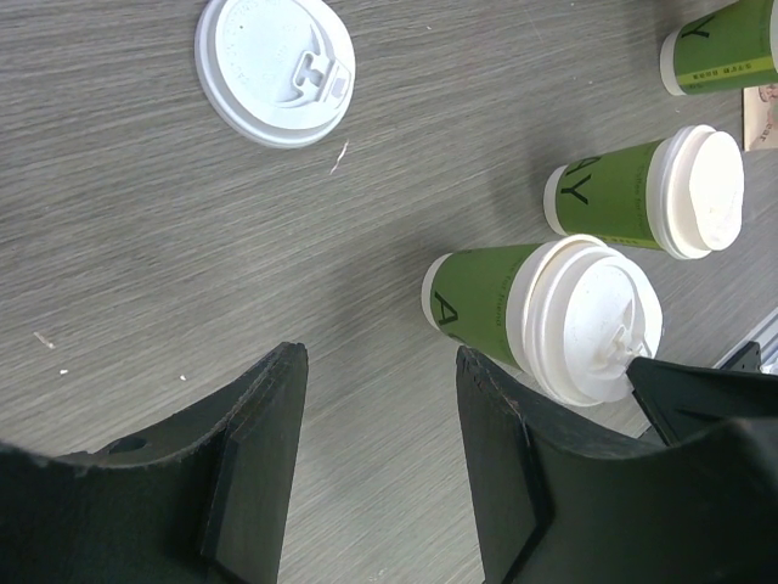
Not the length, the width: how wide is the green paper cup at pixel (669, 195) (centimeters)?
In reality, the green paper cup at pixel (669, 195) is 7.4 centimeters wide.
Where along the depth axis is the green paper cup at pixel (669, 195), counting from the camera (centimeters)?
The z-distance from the camera to the green paper cup at pixel (669, 195) is 29.8 centimeters.
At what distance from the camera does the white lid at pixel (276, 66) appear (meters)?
The white lid at pixel (276, 66) has a depth from the camera of 0.255 meters.
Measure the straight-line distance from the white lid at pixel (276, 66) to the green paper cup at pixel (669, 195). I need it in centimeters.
Going straight from the white lid at pixel (276, 66) to the green paper cup at pixel (669, 195) covers 24.8 centimeters.
